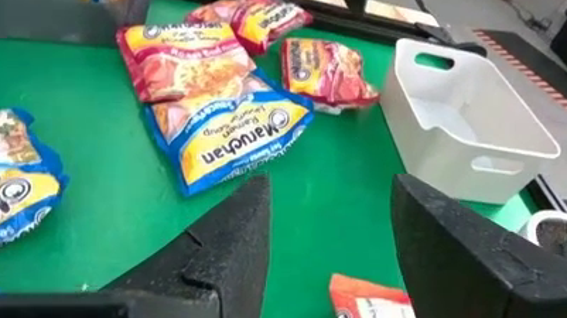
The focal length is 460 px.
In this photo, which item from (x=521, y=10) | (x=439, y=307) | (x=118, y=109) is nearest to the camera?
(x=439, y=307)

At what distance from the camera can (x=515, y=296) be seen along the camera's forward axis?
0.06 meters

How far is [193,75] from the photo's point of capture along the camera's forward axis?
0.48 m

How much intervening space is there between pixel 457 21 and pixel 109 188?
3.31 m

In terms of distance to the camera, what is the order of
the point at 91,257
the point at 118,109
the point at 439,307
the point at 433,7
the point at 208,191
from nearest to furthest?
the point at 439,307
the point at 91,257
the point at 208,191
the point at 118,109
the point at 433,7

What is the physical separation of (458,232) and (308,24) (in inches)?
26.03

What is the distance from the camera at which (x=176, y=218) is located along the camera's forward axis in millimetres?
378

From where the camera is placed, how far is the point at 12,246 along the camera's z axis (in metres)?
0.33

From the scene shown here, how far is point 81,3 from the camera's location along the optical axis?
0.48 m

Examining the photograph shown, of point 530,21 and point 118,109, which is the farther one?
point 530,21

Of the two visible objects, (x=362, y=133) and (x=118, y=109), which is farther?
(x=362, y=133)

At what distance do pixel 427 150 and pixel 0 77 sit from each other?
41.6cm

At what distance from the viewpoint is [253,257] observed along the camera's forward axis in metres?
0.08

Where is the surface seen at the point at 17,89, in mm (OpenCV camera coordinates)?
(-249, -65, 439)

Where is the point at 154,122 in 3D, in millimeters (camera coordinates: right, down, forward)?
(-121, -35, 441)

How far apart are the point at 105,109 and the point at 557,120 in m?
2.62

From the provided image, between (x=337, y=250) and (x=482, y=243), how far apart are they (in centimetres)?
32.8

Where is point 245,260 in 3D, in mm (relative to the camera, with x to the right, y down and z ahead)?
(-6, 15, 72)

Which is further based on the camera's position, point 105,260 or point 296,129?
point 296,129

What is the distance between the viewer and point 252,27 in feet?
1.86

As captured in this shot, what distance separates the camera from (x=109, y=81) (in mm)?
484

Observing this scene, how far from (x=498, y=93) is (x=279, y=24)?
11.21 inches

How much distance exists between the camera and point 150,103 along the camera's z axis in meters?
0.46
